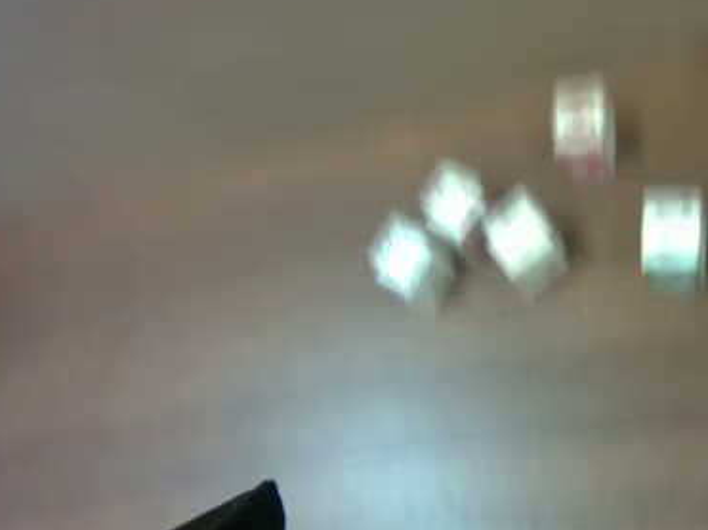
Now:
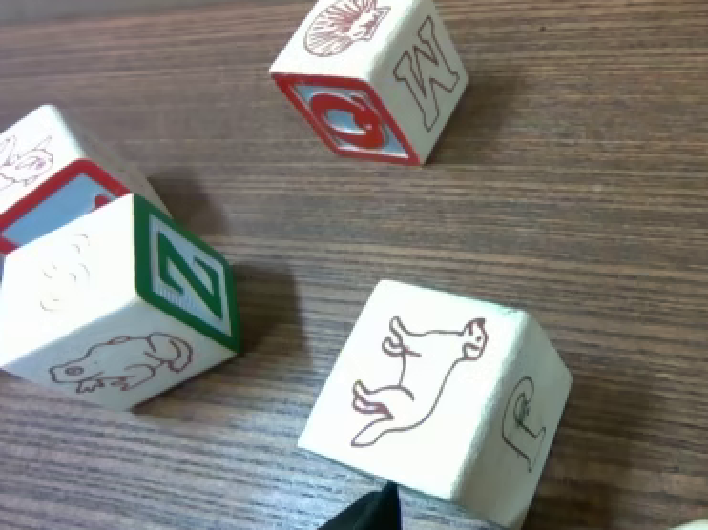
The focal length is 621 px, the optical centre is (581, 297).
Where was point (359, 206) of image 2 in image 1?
[589, 188]
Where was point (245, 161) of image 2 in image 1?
[519, 180]
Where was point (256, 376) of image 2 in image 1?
[578, 262]
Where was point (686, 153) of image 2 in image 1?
out of view
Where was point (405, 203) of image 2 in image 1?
[610, 182]
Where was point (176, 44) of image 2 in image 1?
[438, 130]
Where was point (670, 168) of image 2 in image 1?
out of view
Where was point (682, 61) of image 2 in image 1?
out of view
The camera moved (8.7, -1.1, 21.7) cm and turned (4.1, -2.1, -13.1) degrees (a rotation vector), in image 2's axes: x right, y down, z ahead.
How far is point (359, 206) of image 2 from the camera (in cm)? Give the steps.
Same point in image 1: (589, 188)
Lens distortion: small
Corrected for the turn = (589, 188) rotated by (-4.1, 2.1, 13.1) degrees = (631, 240)
Parallax in x = 631 - 359 = 272 px
Pixels from centre = 631 - 581 = 50 px
Depth = (focal length · move right - pixels from centre · move ahead) / parallax = (621 · 8.7 - 50 · 21.7) / 272 = (5402.7 - 1085) / 272 = 4317.7 / 272 = 15.9 cm
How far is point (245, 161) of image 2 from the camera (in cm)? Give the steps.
Same point in image 1: (519, 180)
Lens distortion: small
Corrected for the turn = (519, 180) rotated by (-4.1, 2.1, 13.1) degrees = (565, 217)
Parallax in x = 565 - 245 = 320 px
Pixels from centre = 565 - 581 = -16 px
Depth = (focal length · move right - pixels from centre · move ahead) / parallax = (621 · 8.7 - (-16) · 21.7) / 320 = (5402.7 - (-347.2)) / 320 = 5749.9 / 320 = 18.0 cm
